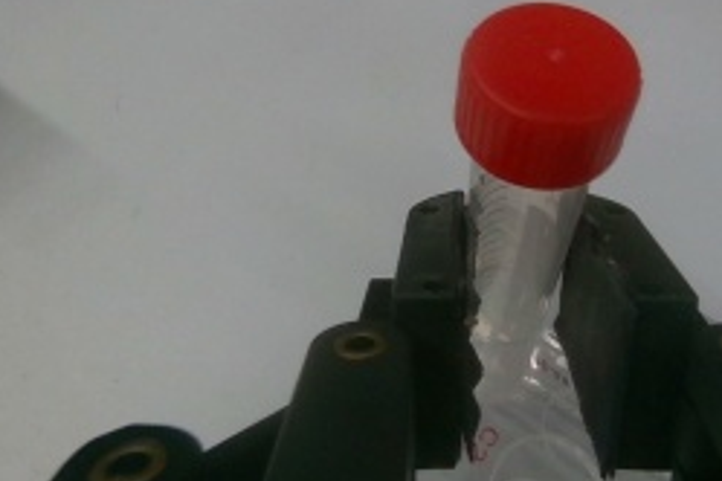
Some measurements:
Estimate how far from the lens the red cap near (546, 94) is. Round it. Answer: 0.06 m
